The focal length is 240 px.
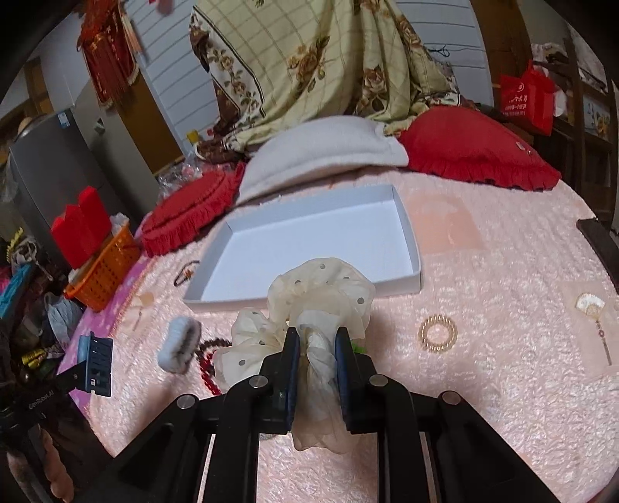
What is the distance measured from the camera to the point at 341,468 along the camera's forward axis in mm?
155

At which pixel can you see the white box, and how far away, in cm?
[414, 248], 26.4 cm

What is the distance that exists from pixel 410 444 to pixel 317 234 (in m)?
0.353

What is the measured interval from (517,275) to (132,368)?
59.5cm

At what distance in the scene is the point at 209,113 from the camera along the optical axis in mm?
1002

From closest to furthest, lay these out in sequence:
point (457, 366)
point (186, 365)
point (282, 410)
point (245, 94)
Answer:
point (282, 410)
point (457, 366)
point (186, 365)
point (245, 94)

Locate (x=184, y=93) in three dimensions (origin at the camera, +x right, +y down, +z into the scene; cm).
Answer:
(-71.2, -101.3, 90.0)

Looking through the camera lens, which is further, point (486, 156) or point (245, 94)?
point (245, 94)

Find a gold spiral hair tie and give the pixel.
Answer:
(437, 333)

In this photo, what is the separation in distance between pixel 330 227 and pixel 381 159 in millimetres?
187

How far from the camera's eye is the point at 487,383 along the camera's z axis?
0.515 ft

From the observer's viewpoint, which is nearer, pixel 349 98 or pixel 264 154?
pixel 264 154

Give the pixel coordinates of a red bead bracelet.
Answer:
[207, 372]

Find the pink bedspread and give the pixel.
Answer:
[484, 348]

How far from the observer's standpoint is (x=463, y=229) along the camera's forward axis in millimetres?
288

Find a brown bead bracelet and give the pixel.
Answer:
(217, 343)

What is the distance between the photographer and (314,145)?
1.505 feet

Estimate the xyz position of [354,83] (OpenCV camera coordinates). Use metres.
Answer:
(0.168, -0.760, 0.710)

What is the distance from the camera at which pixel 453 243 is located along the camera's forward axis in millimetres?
279

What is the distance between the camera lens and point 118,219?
1.891 feet

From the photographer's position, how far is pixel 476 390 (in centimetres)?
15.8

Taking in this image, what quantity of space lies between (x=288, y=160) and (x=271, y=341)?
447 mm

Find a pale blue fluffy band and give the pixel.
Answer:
(178, 344)
